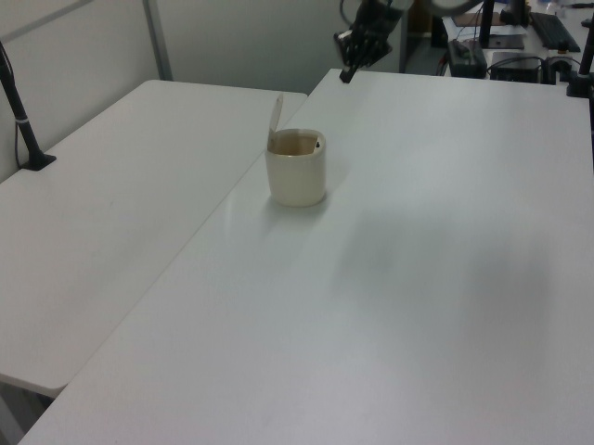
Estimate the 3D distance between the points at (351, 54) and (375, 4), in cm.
12.0
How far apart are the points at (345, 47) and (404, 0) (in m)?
0.13
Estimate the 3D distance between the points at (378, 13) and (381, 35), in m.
0.07
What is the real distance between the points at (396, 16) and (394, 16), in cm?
0.5
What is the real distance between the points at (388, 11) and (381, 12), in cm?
1.1
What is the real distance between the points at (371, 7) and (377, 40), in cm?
7.1
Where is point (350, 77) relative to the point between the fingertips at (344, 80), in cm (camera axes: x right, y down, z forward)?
1.0, -0.2, -1.5
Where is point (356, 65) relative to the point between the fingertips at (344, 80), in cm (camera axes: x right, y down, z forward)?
2.0, -2.1, -3.0
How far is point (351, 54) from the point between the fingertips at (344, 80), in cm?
5.4
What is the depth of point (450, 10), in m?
0.86
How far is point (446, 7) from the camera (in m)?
0.85
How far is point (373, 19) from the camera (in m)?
0.98
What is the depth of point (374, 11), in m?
0.98
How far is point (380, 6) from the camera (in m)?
0.97
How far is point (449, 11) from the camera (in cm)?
86.3
